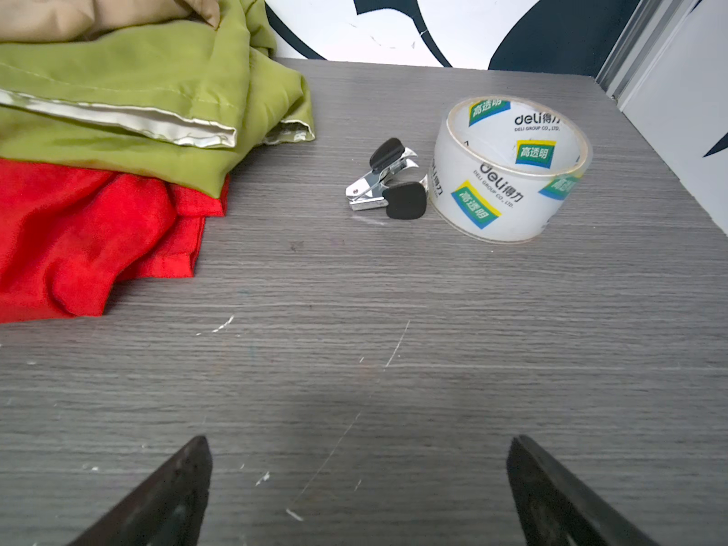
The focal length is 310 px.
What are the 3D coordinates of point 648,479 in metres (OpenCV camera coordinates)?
(0.123, 0.084, 0.131)

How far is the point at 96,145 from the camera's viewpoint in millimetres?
169

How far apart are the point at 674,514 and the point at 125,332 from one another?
0.26 m

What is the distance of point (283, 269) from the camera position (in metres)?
0.18

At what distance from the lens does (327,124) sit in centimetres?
27.5

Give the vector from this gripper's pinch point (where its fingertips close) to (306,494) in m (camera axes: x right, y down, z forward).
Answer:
(-0.022, 0.032, 0.028)

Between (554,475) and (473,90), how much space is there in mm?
353

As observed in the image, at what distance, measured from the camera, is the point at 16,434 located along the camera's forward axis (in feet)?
0.42

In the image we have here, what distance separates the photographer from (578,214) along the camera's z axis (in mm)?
227

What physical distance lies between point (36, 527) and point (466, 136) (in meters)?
0.29

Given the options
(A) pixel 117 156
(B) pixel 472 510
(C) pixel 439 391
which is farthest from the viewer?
(A) pixel 117 156

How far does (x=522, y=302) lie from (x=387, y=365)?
0.294ft

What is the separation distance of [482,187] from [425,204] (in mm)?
37

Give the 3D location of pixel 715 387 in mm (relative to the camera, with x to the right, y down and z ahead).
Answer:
(181, 55, 157)

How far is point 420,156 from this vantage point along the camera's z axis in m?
0.25

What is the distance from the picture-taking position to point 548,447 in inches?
5.35

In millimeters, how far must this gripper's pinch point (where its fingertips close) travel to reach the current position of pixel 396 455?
46

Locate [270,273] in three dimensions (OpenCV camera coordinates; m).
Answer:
(-0.056, 0.001, 0.181)

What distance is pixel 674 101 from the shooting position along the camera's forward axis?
0.33m

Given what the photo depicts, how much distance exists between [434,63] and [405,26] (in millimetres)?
51

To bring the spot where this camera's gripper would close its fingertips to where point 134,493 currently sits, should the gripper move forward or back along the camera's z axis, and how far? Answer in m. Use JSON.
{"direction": "back", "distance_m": 0.019}

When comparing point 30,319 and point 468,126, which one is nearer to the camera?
point 30,319

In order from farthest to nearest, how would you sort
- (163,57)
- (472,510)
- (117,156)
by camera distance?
(163,57) > (117,156) > (472,510)

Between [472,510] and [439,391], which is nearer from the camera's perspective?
[472,510]

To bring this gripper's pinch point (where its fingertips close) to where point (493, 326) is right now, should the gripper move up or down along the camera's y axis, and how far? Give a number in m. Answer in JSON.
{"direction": "up", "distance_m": 0.023}

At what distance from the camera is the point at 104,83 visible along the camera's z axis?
6.75 inches

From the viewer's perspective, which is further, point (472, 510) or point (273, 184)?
point (273, 184)
